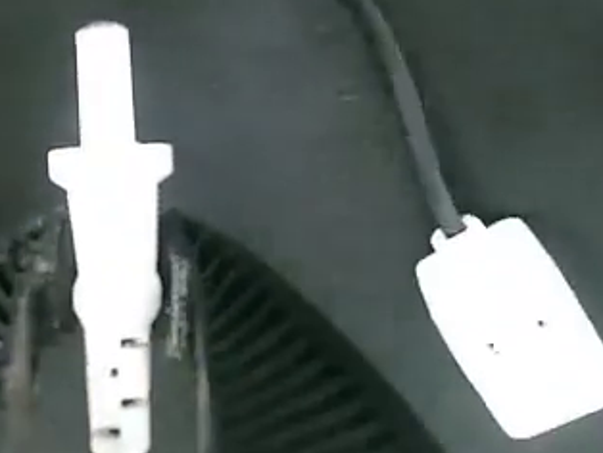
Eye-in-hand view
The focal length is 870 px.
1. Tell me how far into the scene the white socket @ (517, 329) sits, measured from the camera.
Around 0.210 m
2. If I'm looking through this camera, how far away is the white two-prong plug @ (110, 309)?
Around 0.122 m
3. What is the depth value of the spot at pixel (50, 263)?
Around 0.113 m
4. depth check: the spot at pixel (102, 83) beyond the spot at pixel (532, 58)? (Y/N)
N
